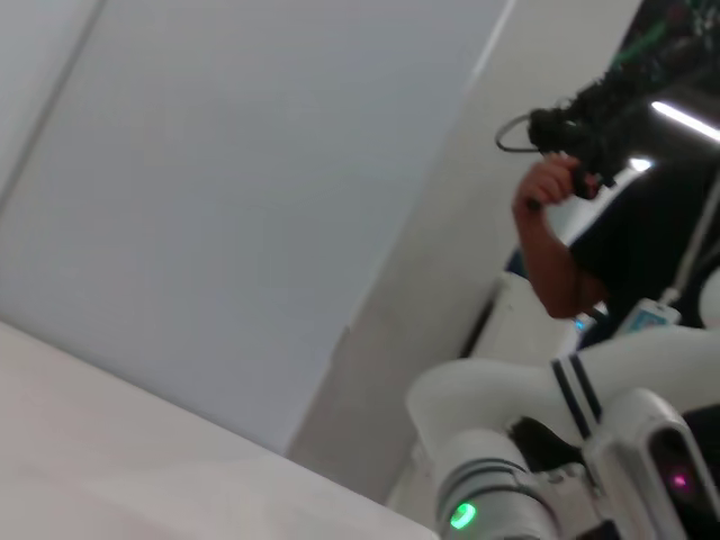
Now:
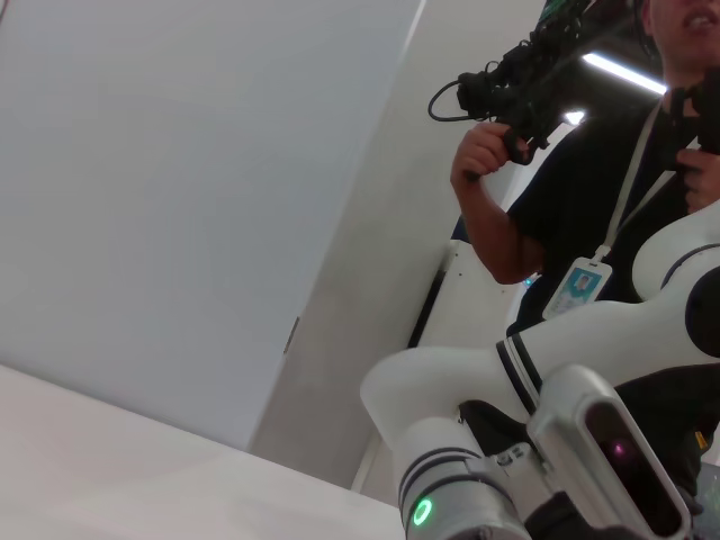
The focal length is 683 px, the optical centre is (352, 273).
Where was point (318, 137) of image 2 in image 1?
[383, 149]
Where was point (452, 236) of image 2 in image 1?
[504, 268]
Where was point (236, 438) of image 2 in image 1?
[274, 438]
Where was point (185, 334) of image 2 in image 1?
[233, 331]
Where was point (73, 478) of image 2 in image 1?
[114, 456]
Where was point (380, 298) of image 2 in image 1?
[426, 324]
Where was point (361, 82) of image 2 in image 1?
[430, 98]
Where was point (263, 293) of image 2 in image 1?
[314, 297]
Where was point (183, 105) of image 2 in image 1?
[255, 107]
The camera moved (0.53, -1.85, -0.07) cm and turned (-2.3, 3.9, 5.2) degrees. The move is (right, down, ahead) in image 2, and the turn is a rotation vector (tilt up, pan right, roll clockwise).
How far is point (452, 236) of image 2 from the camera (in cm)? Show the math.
Same point in image 1: (504, 268)
Lens distortion: small
With the camera's turn undone = (504, 268) rotated by (2.3, -3.9, -5.2) degrees = (454, 229)
Parallax in y = 229 - 236 = -7 px, too small to triangulate
Depth by eye ≈ 170.9 cm
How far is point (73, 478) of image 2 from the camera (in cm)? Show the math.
Same point in image 1: (114, 456)
Lens distortion: small
With the camera's turn undone = (114, 456) rotated by (2.3, -3.9, -5.2) degrees = (80, 454)
Parallax in y = 454 - 478 = -24 px
Pixels from centre = 454 - 273 = 181 px
Depth = (focal length · move down - pixels from centre · move ahead) / parallax = (683 · (-1.85) - 181 · (-0.07)) / (-24) = (-1263.55 - (-12.67)) / (-24) = -1250.88 / (-24) = 52.1 cm
